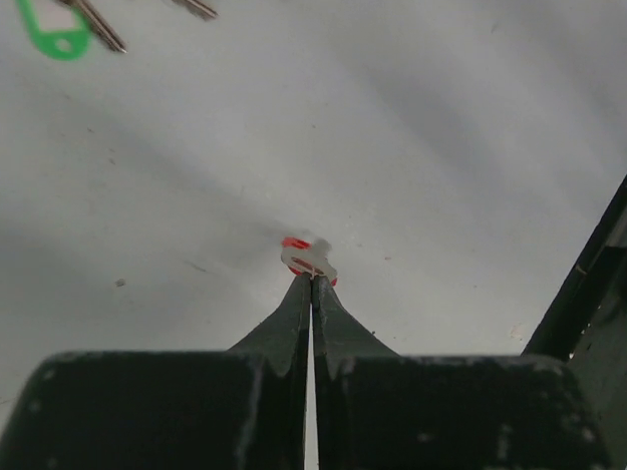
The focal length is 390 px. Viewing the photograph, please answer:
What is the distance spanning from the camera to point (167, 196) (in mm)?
191

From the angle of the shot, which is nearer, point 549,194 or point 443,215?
point 443,215

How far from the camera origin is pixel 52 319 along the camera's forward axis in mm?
178

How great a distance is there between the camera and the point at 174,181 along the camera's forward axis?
0.192 m

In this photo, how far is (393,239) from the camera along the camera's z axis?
23.6cm

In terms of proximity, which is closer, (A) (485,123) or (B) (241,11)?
(B) (241,11)

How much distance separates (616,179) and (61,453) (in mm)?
377

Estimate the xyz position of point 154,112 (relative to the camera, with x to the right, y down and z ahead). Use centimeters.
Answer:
(-7.5, -5.8, 18.6)

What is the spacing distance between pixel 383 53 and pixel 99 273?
19.1cm

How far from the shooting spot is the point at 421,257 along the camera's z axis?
244mm

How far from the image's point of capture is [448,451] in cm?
3.0

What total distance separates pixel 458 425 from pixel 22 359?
207 millimetres

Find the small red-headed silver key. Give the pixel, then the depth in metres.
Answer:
[308, 261], 0.218 metres

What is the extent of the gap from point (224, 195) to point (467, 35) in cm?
18.1

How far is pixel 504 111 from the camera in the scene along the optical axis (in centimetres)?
25.7

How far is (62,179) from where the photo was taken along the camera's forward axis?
0.176 metres

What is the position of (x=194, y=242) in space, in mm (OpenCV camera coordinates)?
(-60, 4, 197)

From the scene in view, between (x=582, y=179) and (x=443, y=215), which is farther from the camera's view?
(x=582, y=179)
